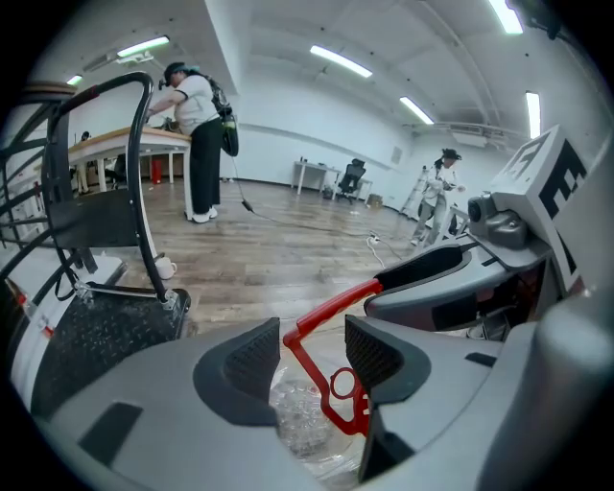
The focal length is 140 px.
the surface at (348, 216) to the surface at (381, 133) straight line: 11.3 ft
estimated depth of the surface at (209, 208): 4.1 ft
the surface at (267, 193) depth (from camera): 8.9 ft
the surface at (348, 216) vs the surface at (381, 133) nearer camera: the surface at (348, 216)
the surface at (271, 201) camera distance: 7.3 ft
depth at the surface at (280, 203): 7.3 ft
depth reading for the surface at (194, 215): 3.8 ft
